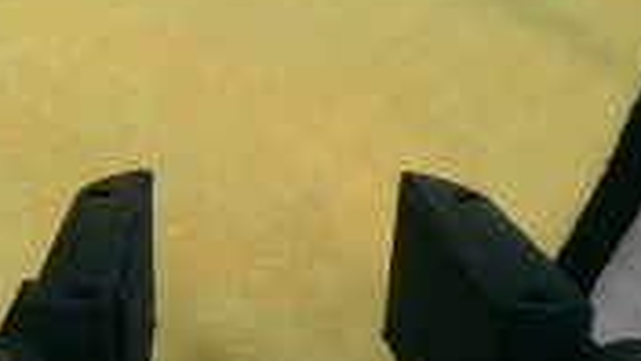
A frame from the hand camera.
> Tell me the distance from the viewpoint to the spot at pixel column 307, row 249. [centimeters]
Roughly 15.5 cm
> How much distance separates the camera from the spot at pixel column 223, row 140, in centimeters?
Roughly 16.9 cm
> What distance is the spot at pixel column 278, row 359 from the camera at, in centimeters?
Roughly 13.9 cm
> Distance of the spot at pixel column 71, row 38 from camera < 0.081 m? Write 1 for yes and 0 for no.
0
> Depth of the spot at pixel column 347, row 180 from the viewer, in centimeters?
Roughly 16.7 cm
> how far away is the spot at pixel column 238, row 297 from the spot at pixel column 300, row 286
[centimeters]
Roughly 1.2 cm
